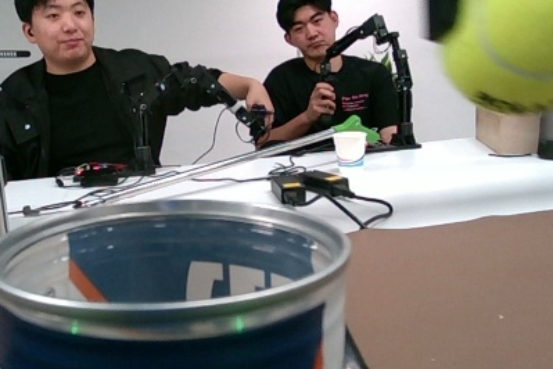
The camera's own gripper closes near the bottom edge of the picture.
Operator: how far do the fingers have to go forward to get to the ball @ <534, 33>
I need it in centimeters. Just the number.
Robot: 18.0
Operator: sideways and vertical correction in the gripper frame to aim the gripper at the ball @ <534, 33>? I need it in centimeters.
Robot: right by 20.8, then up by 11.9
